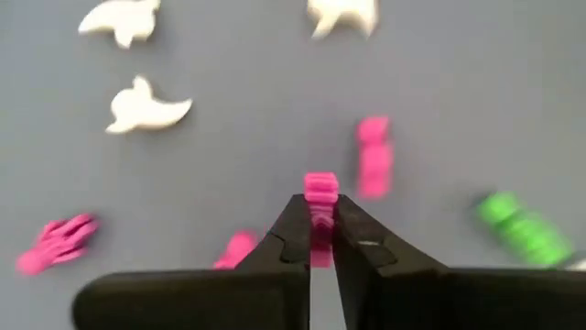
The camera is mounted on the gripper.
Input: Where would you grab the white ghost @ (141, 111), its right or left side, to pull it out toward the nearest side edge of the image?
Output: left
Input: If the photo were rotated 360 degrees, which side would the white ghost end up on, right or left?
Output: left
